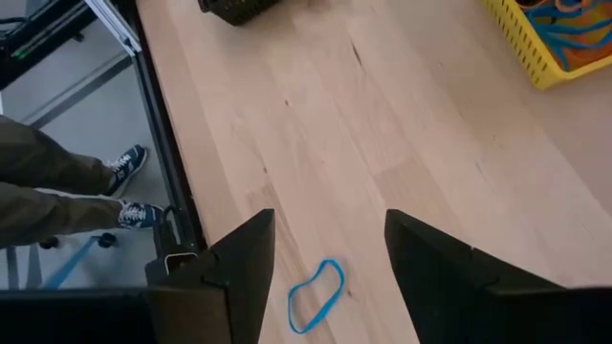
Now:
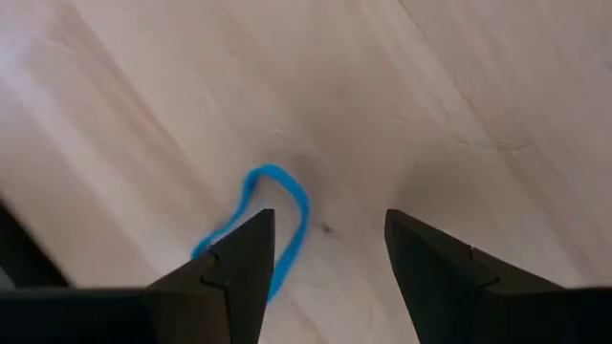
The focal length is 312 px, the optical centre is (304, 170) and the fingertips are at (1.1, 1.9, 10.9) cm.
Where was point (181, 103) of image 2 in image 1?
[302, 227]
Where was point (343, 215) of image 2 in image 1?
[358, 287]
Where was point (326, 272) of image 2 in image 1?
[345, 315]
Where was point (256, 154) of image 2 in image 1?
[326, 253]
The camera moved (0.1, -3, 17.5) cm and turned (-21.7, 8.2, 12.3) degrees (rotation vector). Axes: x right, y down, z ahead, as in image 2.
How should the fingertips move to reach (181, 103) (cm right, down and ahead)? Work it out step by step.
Match in image 1: (302, 227)
Lens distortion: small
Corrected for the turn = (302, 227) rotated by (21.7, -8.2, -12.3) degrees = (256, 112)
Shift in x = 256 - 181 = 75 px
Pixels from centre = 256 - 304 = -48 px
Depth = (focal length · move right - pixels from centre · move ahead) / shift = (312 · 0.1 - (-48) · 17.5) / 75 = (31.2 - (-840)) / 75 = 871.2 / 75 = 11.6 cm
Right of the camera = (x - centre x) · depth / focal length = (181 - 304) · 11.6 / 312 = -4.6 cm
Down from the camera = (y - centre y) · depth / focal length = (103 - 170) · 11.6 / 312 = -2.5 cm
Offset = (right, down, depth) - fingertips = (-4.6, -2.5, 11.6) - (1.1, 1.9, 10.9) = (-5.7, -4.4, 0.7) cm
Between the fingers? no
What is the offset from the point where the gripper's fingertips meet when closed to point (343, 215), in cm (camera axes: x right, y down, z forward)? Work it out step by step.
Match in image 1: (358, 287)
Lens distortion: small
Corrected for the turn = (358, 287) rotated by (21.7, -8.2, -12.3) degrees = (320, 155)
Shift in y = 155 - 215 = -60 px
Pixels from centre = 155 - 170 = -15 px
Depth = (focal length · move down - pixels from centre · move ahead) / shift = (312 · (-3) - (-15) · 17.5) / (-60) = (-936 - (-262.5)) / (-60) = -673.5 / (-60) = 11.2 cm
Right of the camera = (x - centre x) · depth / focal length = (343 - 304) · 11.2 / 312 = 1.4 cm
Down from the camera = (y - centre y) · depth / focal length = (215 - 170) · 11.2 / 312 = 1.6 cm
Offset = (right, down, depth) - fingertips = (1.4, 1.6, 11.2) - (1.1, 1.9, 10.9) = (0.3, -0.3, 0.3) cm
Between the fingers? yes
